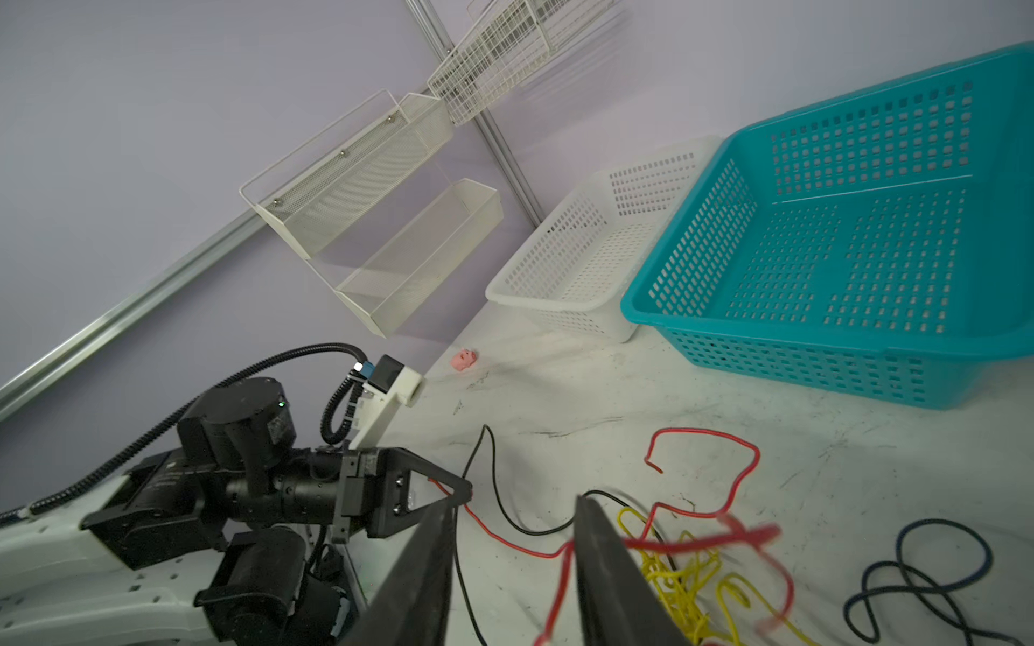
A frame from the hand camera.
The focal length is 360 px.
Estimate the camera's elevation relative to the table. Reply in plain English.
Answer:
The lens's height over the table is 33.3 cm.
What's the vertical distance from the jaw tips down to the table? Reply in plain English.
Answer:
The tool tip's height over the table is 25.5 cm.
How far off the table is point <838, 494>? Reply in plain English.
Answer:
Point <838, 494> is 0.0 cm above the table.
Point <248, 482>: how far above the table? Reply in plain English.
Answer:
Relative to the table, the height of point <248, 482> is 21.9 cm.
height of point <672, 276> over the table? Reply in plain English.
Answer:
Relative to the table, the height of point <672, 276> is 7.7 cm.
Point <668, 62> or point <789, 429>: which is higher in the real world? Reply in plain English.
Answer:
Of point <668, 62> and point <789, 429>, point <668, 62> is higher.
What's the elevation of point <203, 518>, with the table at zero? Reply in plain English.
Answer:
Measured up from the table, point <203, 518> is at 22.0 cm.
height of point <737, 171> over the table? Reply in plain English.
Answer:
Relative to the table, the height of point <737, 171> is 7.4 cm.
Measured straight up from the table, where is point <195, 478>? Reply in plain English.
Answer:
Point <195, 478> is 24.5 cm above the table.
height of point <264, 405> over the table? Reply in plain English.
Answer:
Point <264, 405> is 25.7 cm above the table.
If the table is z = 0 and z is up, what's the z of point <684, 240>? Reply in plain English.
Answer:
Point <684, 240> is 8.7 cm above the table.
